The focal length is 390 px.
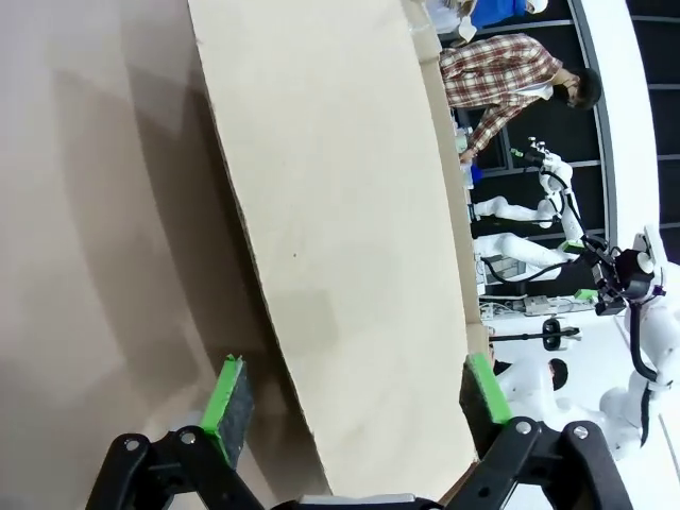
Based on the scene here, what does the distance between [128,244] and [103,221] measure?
0.047ft

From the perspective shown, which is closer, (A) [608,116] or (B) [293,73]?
(B) [293,73]

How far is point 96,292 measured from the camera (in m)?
0.118

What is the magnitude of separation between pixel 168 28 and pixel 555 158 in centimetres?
207.7

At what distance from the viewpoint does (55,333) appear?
100mm

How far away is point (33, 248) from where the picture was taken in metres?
0.095

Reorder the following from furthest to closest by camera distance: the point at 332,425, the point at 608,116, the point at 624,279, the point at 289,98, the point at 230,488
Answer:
the point at 608,116 → the point at 624,279 → the point at 332,425 → the point at 289,98 → the point at 230,488

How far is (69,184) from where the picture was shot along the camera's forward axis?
0.110 meters

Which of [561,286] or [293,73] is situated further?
[561,286]

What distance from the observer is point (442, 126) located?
0.432 meters

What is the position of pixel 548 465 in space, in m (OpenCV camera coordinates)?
(0.059, 0.057, 0.086)

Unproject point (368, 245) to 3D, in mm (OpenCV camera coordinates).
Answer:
(13, -7, 176)

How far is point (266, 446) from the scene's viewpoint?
0.197 m

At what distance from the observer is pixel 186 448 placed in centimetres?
8.9

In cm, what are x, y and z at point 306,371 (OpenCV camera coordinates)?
(-1.4, 4.7, 15.8)

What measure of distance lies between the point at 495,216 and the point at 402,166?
8.718ft

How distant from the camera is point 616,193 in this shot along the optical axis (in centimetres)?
366.2

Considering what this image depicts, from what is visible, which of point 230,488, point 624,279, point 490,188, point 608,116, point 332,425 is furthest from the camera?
point 490,188

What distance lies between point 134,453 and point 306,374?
8.5 cm

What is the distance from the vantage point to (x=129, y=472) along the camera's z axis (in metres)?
0.077

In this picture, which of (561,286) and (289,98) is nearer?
(289,98)

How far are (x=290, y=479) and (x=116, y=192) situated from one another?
0.192 m

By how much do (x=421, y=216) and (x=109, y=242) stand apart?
0.148m
